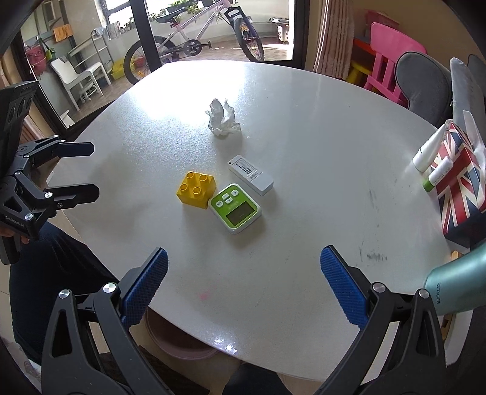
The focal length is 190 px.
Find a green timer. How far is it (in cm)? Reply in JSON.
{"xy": [237, 210], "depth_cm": 18.4}
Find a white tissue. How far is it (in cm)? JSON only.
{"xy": [221, 115], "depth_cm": 23.7}
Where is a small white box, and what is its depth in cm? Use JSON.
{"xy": [260, 181], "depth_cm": 19.7}
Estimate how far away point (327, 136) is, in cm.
24.0
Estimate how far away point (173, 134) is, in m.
0.266
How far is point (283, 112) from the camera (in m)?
0.273
